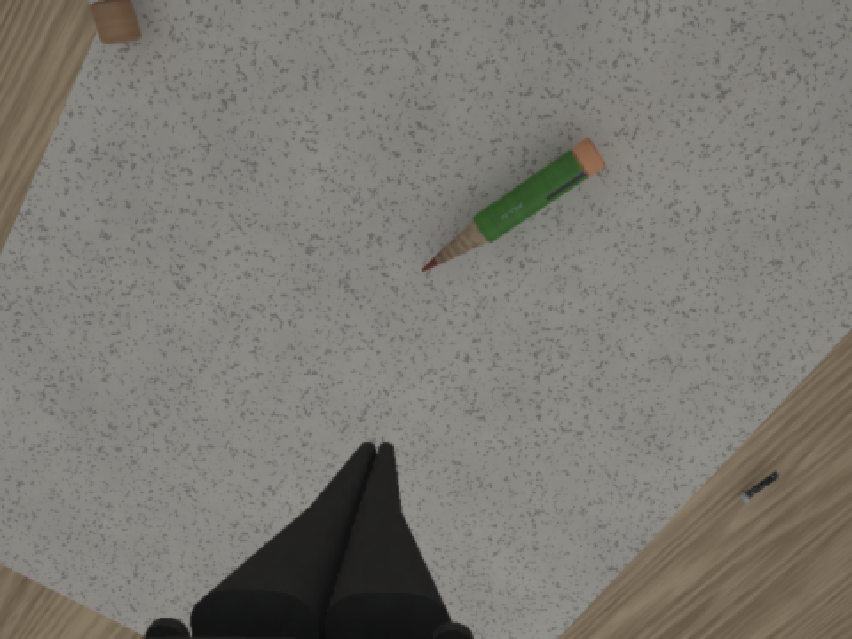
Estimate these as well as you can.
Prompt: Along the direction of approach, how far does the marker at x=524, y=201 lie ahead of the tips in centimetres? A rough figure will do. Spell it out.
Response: eighteen centimetres

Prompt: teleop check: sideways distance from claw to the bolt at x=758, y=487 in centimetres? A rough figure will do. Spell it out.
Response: sixteen centimetres right

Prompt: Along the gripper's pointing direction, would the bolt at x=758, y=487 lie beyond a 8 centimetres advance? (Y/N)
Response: Y

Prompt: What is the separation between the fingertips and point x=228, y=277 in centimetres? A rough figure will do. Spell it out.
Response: twenty-two centimetres

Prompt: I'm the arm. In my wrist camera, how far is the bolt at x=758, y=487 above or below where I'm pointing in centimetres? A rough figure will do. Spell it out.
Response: thirteen centimetres down

